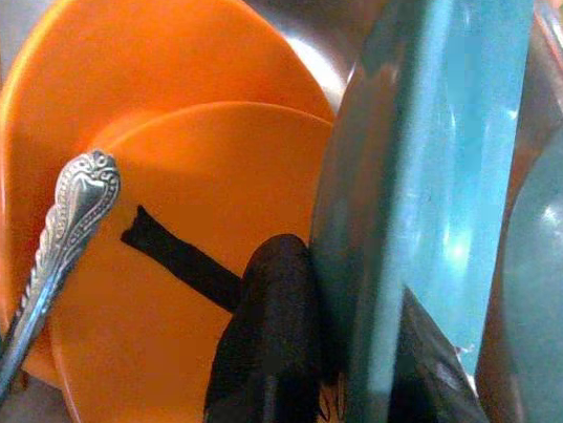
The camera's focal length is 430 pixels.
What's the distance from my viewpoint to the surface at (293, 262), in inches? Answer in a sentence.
The estimated depth of the surface at (293, 262) from the camera is 3.0 in.
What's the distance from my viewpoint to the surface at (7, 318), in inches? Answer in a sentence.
The estimated depth of the surface at (7, 318) from the camera is 4.7 in.
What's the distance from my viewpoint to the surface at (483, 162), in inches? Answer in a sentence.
The estimated depth of the surface at (483, 162) from the camera is 7.1 in.
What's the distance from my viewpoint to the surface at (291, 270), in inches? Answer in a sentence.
The estimated depth of the surface at (291, 270) from the camera is 2.8 in.
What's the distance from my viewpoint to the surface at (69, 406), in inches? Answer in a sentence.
The estimated depth of the surface at (69, 406) from the camera is 4.8 in.
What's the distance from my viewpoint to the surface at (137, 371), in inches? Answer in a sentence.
The estimated depth of the surface at (137, 371) from the camera is 5.3 in.
